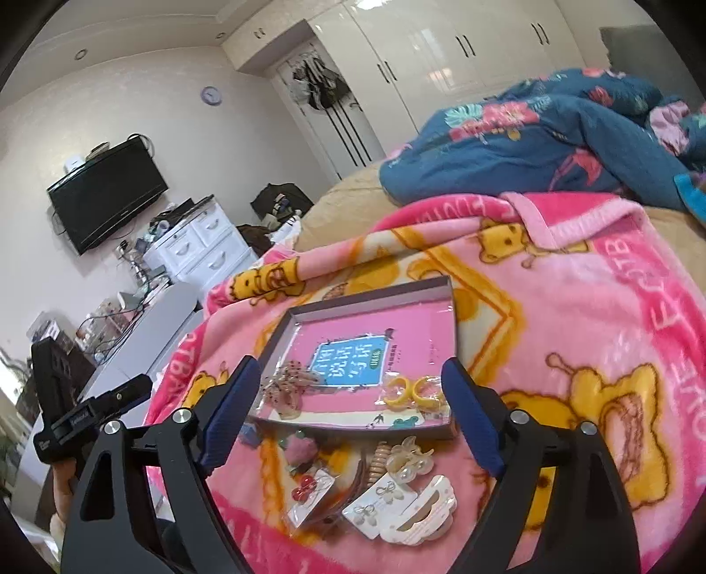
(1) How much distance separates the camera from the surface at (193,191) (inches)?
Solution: approx. 66.9 in
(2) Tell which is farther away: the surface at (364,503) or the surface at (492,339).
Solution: the surface at (492,339)
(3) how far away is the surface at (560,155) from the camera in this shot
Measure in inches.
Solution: approx. 15.0 in
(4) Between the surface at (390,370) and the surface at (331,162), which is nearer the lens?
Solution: the surface at (390,370)
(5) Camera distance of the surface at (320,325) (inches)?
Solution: approx. 19.1 in
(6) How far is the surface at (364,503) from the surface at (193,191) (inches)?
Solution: approx. 84.7 in
